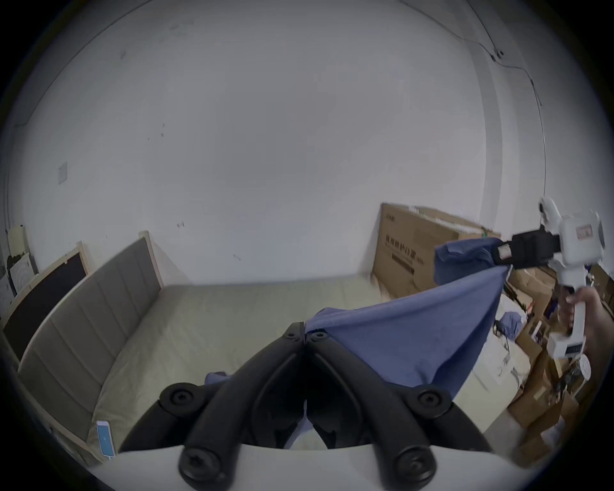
Prompt: Camera distance of the spot at (254, 259) (cm)?
Response: 106.4cm.

Prompt: What's the camera depth reading for the spot at (185, 279) (cm)?
Response: 101.1cm.

Prompt: So how far away from us is the spot at (383, 238) in this picture (cm)?
Response: 111.7cm.

Prompt: The spot at (254, 259) from the spot at (185, 279), distance (cm)?
Response: 50.6cm.

Prompt: Which is closer: the spot at (275, 255), the spot at (332, 350)?
Response: The spot at (332, 350).

Prompt: Where along the depth axis is the spot at (185, 250), counting from the camera (cm)?
Response: 95.2cm.

